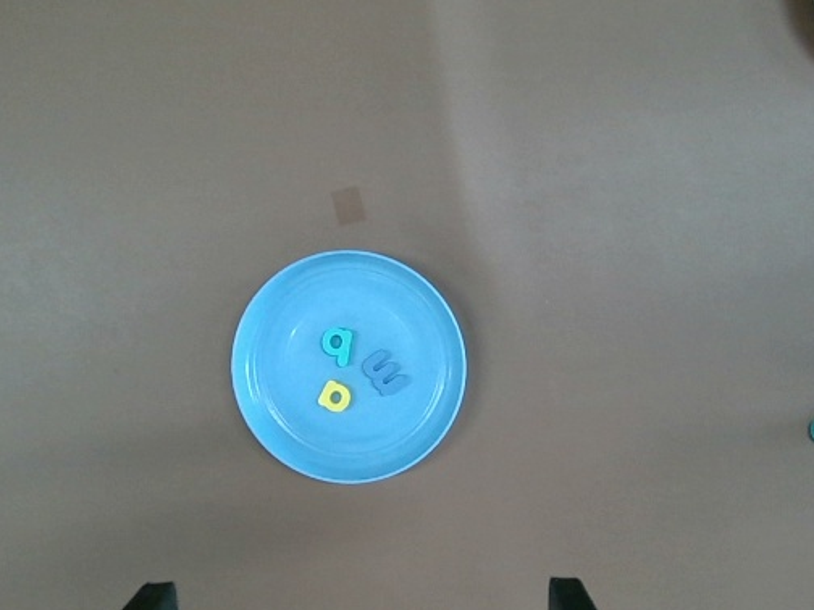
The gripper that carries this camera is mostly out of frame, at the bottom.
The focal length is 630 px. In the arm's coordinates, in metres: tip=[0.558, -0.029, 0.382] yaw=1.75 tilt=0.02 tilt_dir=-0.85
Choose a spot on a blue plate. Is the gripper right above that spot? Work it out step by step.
Blue plate: pixel (359, 413)
Going straight down, the gripper lands at: (403, 382)
Error right in the picture ≈ -0.040 m
Error up in the picture ≈ -0.027 m
Picture right, in the arm's axes = (cos(yaw), sin(yaw)) = (cos(1.75), sin(1.75)) = (-0.178, 0.984)
Picture up, in the arm's axes = (-sin(yaw), cos(yaw)) = (-0.984, -0.178)
Move = error right × picture right + error up × picture up = -0.040 × (-0.178, 0.984) + (-0.027) × (-0.984, -0.178) = (0.034, -0.035) m
Goal = tip + move = (0.558, -0.029) + (0.034, -0.035) = (0.592, -0.064) m
Length of the move = √(0.034² + (-0.035)²) = 0.049 m
Lined up (within 0.02 m)? 0.049 ≥ 0.02, so no
